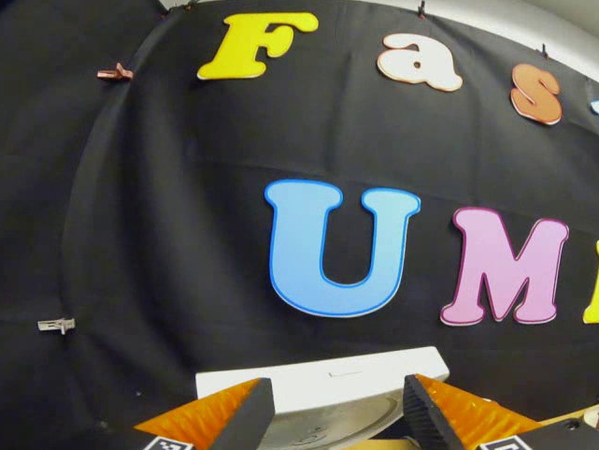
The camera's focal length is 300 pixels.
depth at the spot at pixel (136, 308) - 60 cm
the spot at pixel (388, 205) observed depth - 61 cm
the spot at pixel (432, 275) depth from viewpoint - 59 cm
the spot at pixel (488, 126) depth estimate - 63 cm
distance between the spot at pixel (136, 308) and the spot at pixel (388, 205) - 62 cm
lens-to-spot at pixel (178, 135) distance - 63 cm
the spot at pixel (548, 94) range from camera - 63 cm
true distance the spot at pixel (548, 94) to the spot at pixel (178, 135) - 111 cm
